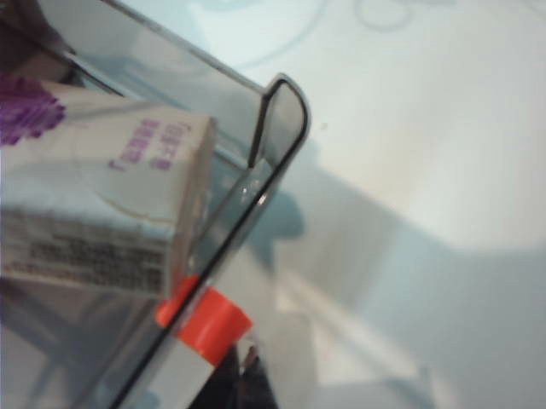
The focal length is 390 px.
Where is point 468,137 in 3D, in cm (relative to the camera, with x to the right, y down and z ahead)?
(12.1, -4.4, 25.0)

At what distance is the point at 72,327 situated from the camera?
0.541ft

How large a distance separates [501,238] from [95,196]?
21.6 cm

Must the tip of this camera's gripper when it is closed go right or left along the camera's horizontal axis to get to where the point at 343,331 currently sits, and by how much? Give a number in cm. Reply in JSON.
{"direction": "right", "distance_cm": 3.9}

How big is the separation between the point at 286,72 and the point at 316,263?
126 mm

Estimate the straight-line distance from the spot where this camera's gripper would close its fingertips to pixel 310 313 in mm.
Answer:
95

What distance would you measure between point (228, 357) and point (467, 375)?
0.148 meters

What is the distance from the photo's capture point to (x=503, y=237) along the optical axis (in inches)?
8.74

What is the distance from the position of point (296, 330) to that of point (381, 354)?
4.2 cm

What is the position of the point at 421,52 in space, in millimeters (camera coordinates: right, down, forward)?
(100, -109, 276)

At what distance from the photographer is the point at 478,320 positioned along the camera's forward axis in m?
0.198

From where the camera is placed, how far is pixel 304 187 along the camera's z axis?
0.214m

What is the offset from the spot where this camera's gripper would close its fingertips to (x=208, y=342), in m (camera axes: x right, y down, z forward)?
(-0.008, -0.004, 0.000)

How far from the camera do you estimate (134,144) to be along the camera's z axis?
0.306ft

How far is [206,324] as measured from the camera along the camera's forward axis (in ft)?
0.315

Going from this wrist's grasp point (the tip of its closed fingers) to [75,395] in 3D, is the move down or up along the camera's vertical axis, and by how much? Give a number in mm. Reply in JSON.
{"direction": "down", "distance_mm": 38}

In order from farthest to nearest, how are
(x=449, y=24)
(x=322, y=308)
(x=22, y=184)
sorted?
1. (x=449, y=24)
2. (x=322, y=308)
3. (x=22, y=184)

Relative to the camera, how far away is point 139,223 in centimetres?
8.4

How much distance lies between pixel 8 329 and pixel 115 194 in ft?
0.394

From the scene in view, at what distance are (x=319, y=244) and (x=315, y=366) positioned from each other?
2.32 inches

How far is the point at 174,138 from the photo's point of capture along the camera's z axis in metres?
0.098

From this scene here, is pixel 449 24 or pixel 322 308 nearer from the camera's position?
pixel 322 308

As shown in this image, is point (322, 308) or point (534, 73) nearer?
point (322, 308)

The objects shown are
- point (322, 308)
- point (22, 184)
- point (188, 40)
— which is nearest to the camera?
point (22, 184)

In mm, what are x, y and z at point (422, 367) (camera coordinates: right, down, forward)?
(67, 77, 184)

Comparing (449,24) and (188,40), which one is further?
(449,24)

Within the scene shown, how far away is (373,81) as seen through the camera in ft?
0.841
